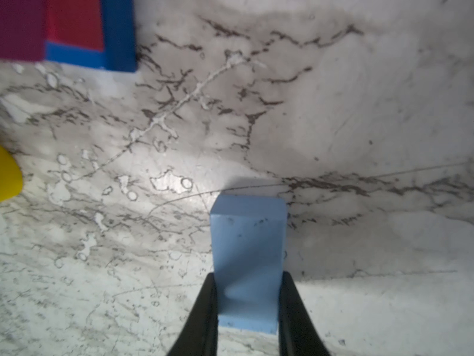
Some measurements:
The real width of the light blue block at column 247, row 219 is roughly 1.1 inches.
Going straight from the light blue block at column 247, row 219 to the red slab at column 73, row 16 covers 2.8 inches.
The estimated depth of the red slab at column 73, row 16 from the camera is 1.9 inches.
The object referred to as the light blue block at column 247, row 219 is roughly 2.3 inches long.
